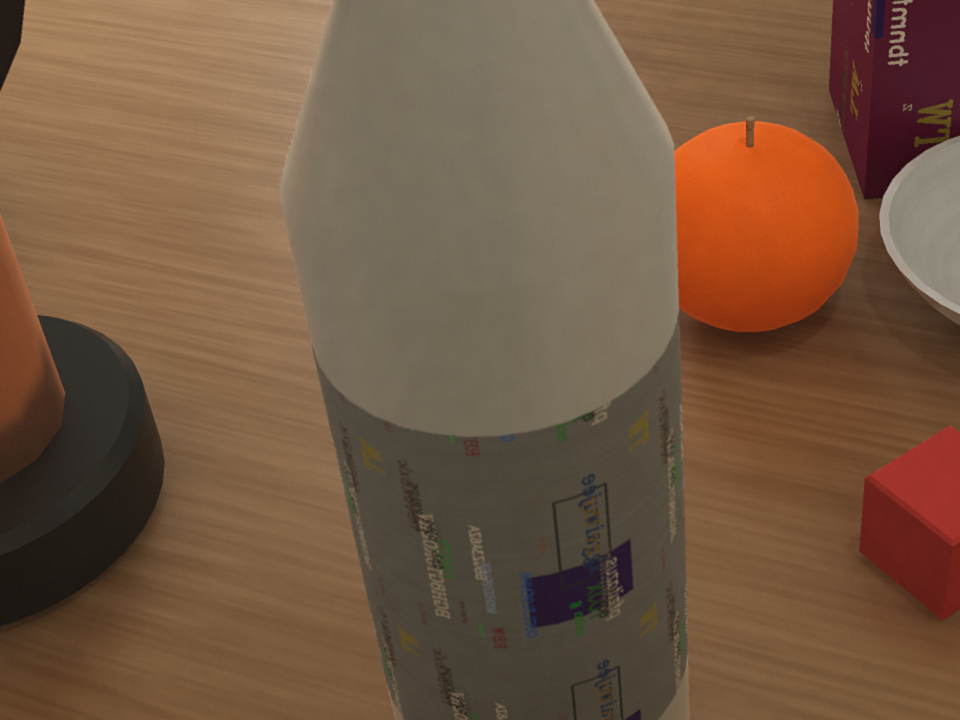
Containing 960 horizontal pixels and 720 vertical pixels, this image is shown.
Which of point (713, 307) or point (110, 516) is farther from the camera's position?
point (713, 307)

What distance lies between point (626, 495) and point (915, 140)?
295mm

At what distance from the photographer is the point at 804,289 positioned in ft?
1.712

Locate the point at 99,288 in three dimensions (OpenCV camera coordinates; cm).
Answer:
(-13.9, -2.6, 60.9)

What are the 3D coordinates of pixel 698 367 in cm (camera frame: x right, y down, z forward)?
(7.1, 0.2, 54.5)

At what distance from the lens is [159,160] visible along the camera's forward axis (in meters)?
0.668

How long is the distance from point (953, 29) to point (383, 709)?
0.964 ft

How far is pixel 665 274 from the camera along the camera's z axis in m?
0.318

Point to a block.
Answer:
(918, 521)

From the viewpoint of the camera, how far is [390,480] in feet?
1.095

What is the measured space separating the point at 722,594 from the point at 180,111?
339 mm

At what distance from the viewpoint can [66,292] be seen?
1.998ft

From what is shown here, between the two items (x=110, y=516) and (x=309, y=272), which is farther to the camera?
(x=110, y=516)

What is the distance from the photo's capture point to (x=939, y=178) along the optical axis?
575mm

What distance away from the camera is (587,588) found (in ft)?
1.145

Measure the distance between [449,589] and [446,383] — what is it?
2.36 inches

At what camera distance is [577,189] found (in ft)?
0.954
